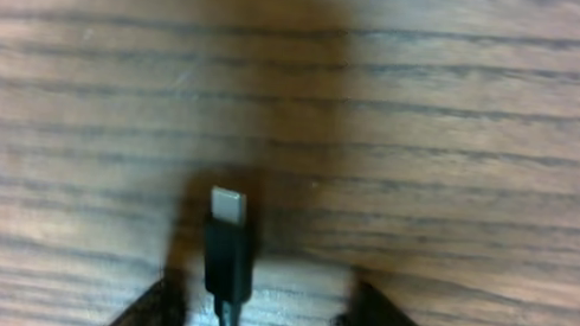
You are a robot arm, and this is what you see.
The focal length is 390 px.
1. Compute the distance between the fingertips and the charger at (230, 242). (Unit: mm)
20 millimetres
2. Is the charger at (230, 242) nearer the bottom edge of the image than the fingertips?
no
